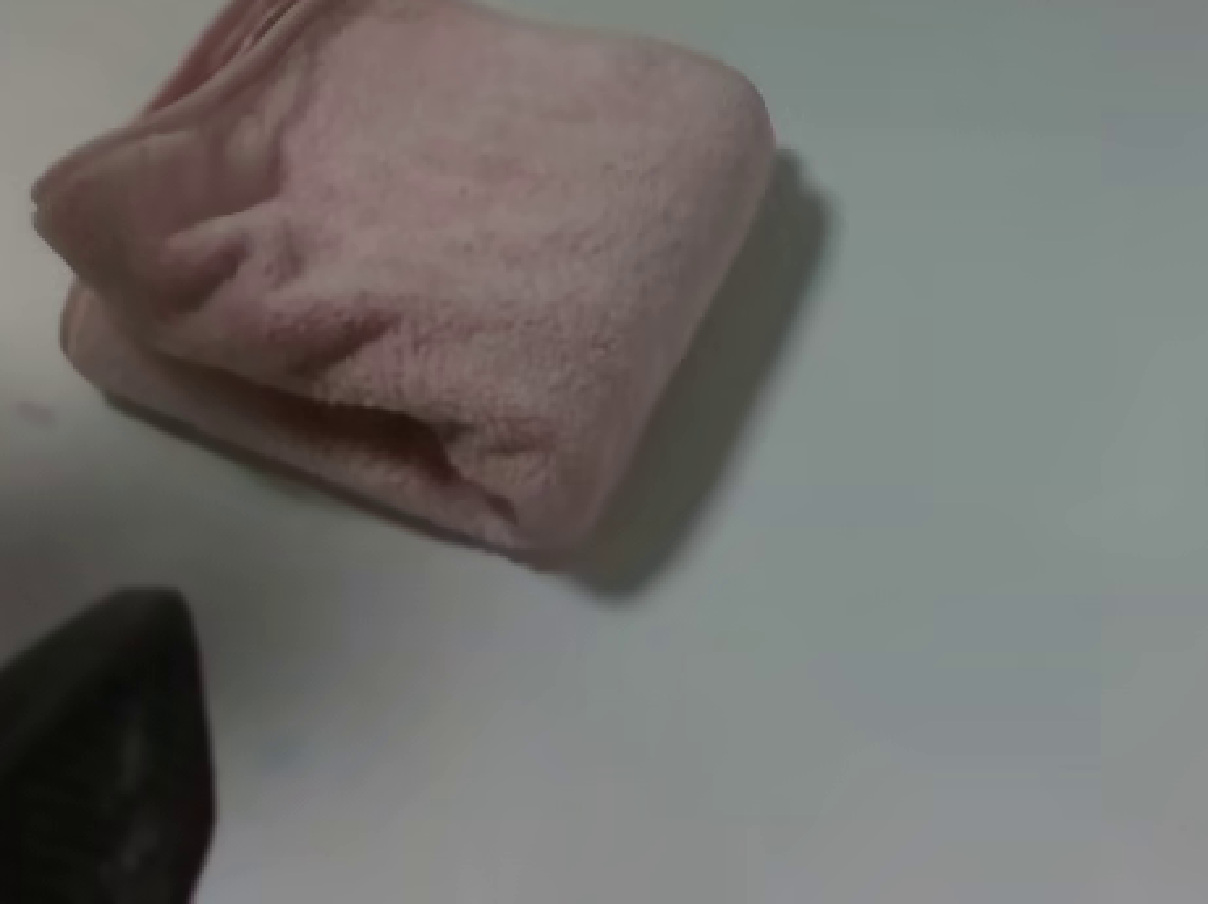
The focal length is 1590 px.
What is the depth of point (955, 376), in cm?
47.4
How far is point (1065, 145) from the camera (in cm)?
54.9
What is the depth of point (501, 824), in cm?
37.5
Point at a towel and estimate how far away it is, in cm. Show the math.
Location: (428, 250)
Edges: (132, 118), (691, 341)
Size in the image = √((691 − 132)² + (341 − 118)²) = 602 px
Actual size ≈ 16.1 cm
Distance = focal length × actual size ÷ size in the image = 1590 × 16.1 ÷ 602 = 42.5 cm
